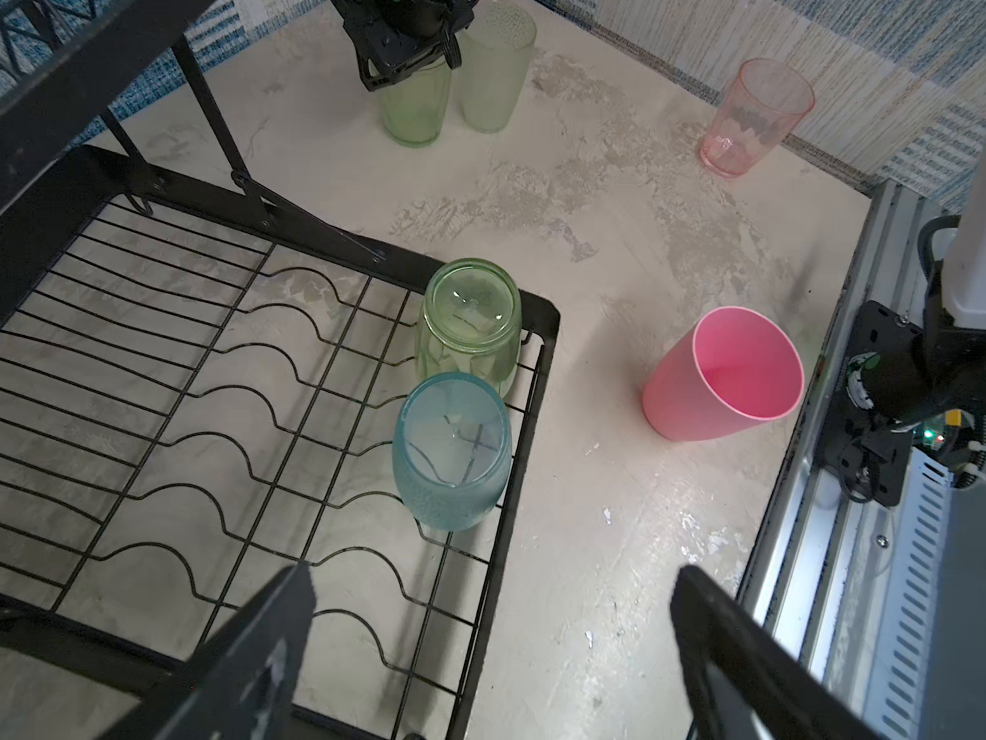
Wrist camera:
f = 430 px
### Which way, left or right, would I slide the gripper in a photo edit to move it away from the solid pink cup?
Left.

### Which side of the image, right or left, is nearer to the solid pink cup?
Right.

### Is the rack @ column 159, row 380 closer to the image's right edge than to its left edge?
No.

